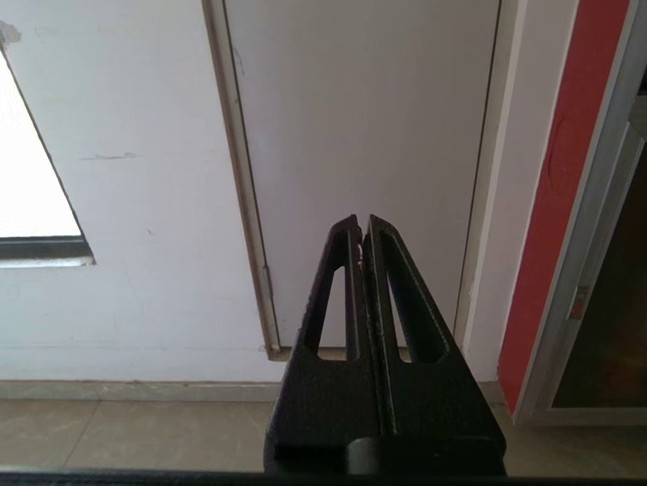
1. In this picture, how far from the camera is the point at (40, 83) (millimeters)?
About 901 mm.
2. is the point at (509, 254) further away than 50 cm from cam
yes
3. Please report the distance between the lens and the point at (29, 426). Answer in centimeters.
Roughly 143.6 cm from the viewpoint.
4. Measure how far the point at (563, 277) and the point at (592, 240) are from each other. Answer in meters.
About 0.089 m, straight-line.
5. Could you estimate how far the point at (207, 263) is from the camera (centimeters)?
The point at (207, 263) sits about 113.1 cm away.
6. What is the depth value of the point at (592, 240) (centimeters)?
I'd say 79.3 cm.
